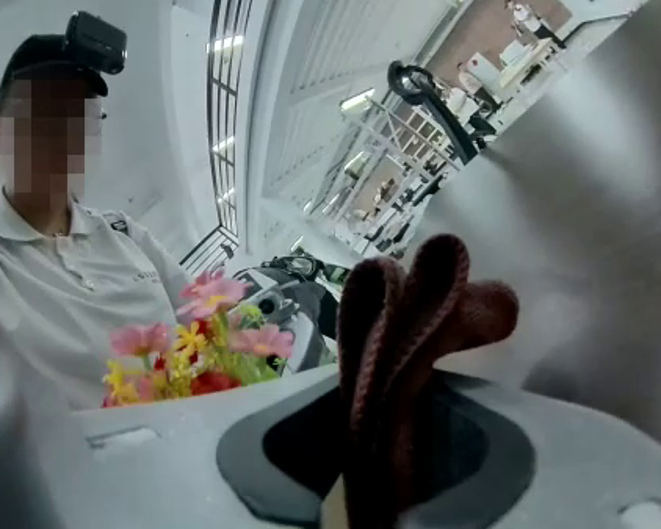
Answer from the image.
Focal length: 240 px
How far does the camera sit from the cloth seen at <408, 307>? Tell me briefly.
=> Roughly 0.073m from the viewpoint.
